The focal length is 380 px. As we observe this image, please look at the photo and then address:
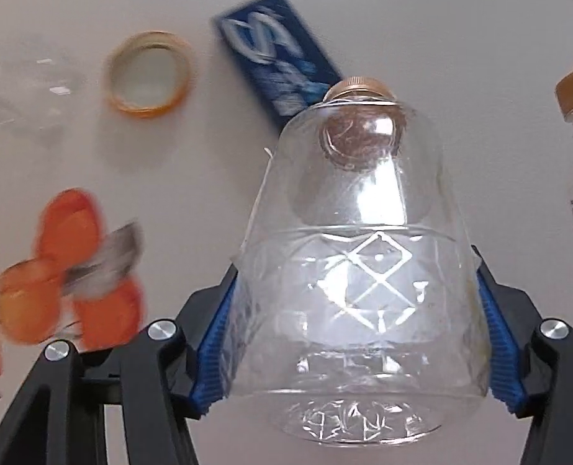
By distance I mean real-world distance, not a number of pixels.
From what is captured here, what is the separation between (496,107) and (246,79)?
0.190 metres

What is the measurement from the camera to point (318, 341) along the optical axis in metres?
0.076

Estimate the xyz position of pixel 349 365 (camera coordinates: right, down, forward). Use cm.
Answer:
(1.2, 2.7, 7.3)

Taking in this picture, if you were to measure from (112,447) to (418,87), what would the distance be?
320mm

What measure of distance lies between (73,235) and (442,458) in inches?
10.85

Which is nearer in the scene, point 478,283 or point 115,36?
point 478,283

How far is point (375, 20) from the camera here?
24.7 centimetres

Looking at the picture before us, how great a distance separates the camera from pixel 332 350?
75 mm

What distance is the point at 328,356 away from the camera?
0.244 feet

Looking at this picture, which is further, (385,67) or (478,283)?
(385,67)

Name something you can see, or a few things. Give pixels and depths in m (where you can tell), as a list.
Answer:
- orange-rimmed lid (149,82): 0.222 m
- white fish-print tablecloth (482,39): 0.258 m
- clear plastic bottle (357,274)
- blue pack (277,57): 0.213 m

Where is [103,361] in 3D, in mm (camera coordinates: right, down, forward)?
(-44, 31, 80)

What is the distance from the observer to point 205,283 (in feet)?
0.705

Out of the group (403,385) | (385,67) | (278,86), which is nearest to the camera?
(403,385)

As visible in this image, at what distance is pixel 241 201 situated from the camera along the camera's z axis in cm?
22.2

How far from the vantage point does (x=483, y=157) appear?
244 millimetres

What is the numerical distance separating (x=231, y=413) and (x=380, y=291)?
6.65 inches

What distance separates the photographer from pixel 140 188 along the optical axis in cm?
21.6
